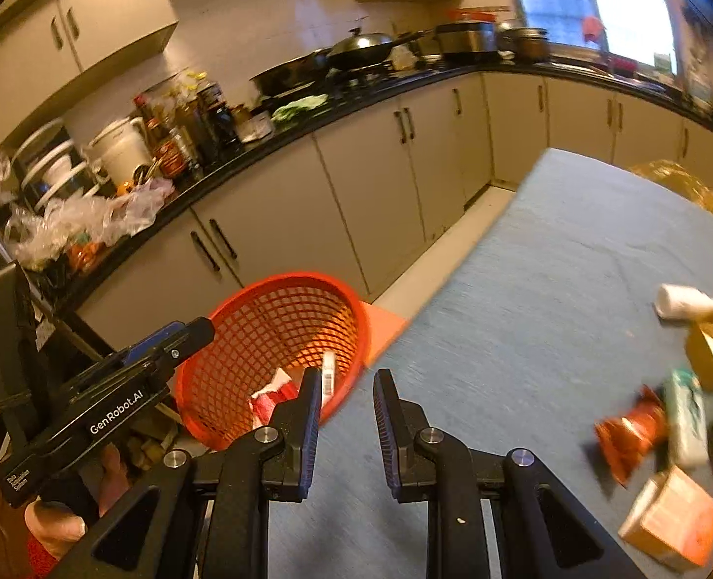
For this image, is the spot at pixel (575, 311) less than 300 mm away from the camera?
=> yes
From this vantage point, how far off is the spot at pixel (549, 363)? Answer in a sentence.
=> The image puts the spot at pixel (549, 363) at a depth of 188 mm.
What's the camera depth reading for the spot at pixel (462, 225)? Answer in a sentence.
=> The spot at pixel (462, 225) has a depth from the camera of 1468 mm.
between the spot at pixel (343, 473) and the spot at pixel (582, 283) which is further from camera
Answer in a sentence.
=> Of the spot at pixel (343, 473) and the spot at pixel (582, 283), the more remote from the camera is the spot at pixel (582, 283).
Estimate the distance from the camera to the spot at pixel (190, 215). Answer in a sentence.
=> From where the picture was taken, the spot at pixel (190, 215) is about 615 mm away.
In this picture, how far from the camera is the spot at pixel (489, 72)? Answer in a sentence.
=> From where the picture was taken, the spot at pixel (489, 72) is about 1142 mm away.
